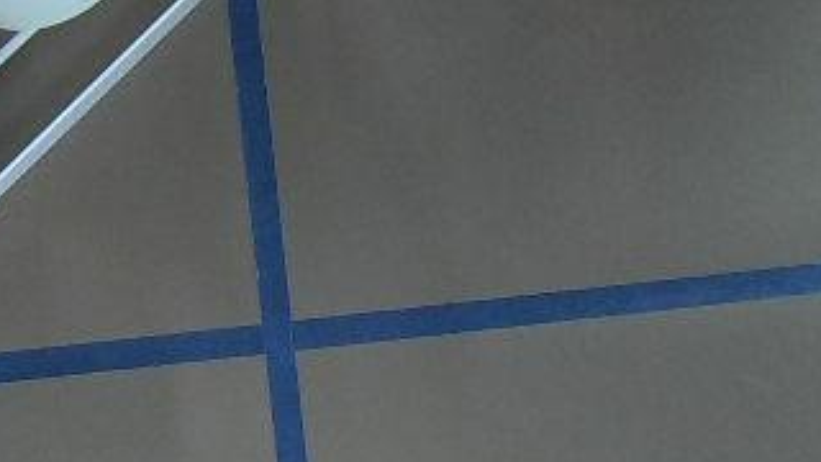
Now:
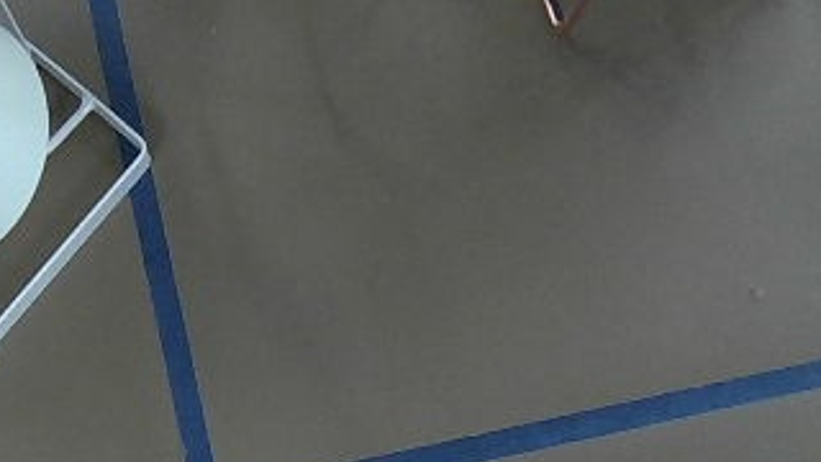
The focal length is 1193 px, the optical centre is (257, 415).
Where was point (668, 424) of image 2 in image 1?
[780, 301]
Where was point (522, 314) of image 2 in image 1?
[639, 164]
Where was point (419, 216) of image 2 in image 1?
[541, 43]
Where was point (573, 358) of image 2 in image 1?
[688, 218]
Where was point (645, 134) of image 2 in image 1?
out of view
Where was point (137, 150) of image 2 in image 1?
out of view
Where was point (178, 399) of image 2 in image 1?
[256, 216]
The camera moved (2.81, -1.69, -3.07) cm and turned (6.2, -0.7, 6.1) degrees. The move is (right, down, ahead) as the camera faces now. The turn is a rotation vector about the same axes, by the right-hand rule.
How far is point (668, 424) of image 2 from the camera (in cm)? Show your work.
In image 1: (780, 301)
Lens distortion: small
With the camera's turn undone = (780, 301) rotated by (-6.2, 0.7, -6.1) degrees = (786, 374)
Disparity in x = 786 − 668 = 118 px
Pixels from centre = 786 − 257 = 529 px
Depth = (focal length × move right − pixels from centre × move ahead) / disparity = (1193 × 2.81 − 529 × (-3.07)) / 118 = (3352.33 − (-1624.03)) / 118 = 4976.36 / 118 = 42.2 cm
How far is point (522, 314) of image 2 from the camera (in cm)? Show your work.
In image 1: (639, 164)
Lens distortion: small
With the camera's turn undone = (639, 164) rotated by (-6.2, 0.7, -6.1) degrees = (626, 256)
Disparity in x = 626 − 522 = 104 px
Pixels from centre = 626 − 257 = 369 px
Depth = (focal length × move right − pixels from centre × move ahead) / disparity = (1193 × 2.81 − 369 × (-3.07)) / 104 = (3352.33 − (-1132.83)) / 104 = 4485.16 / 104 = 43.1 cm
